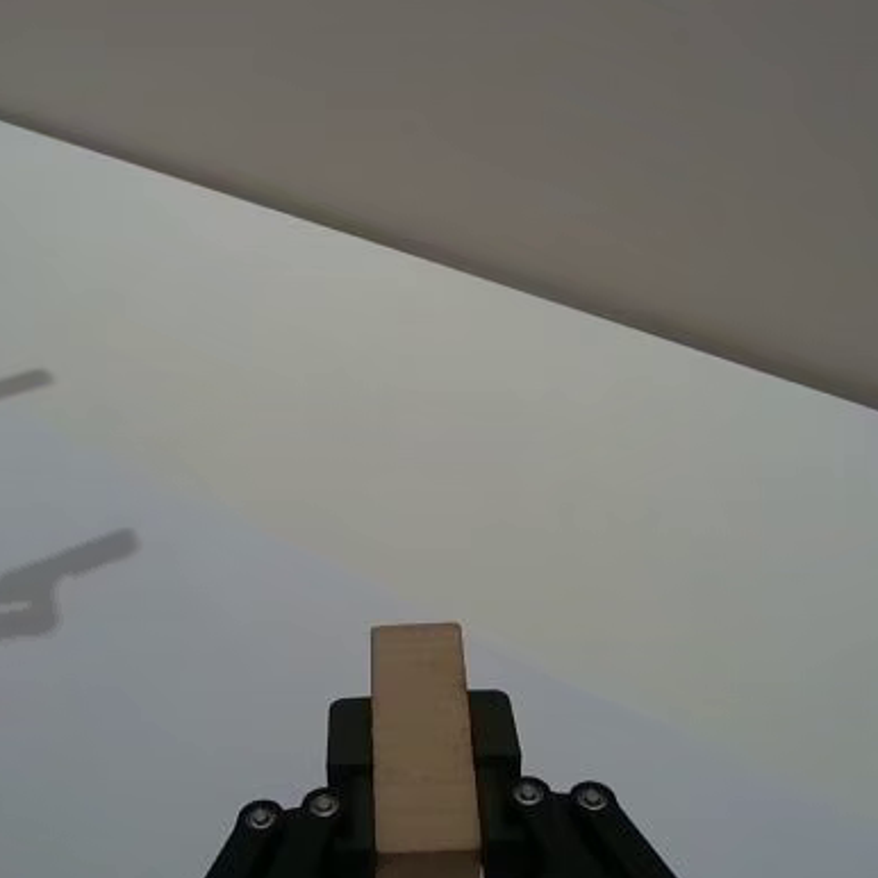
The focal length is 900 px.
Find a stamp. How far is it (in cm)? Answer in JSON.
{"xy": [421, 754], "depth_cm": 15.1}
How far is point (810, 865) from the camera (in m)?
0.21
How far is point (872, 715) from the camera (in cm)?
24.2
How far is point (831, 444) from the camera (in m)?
0.32
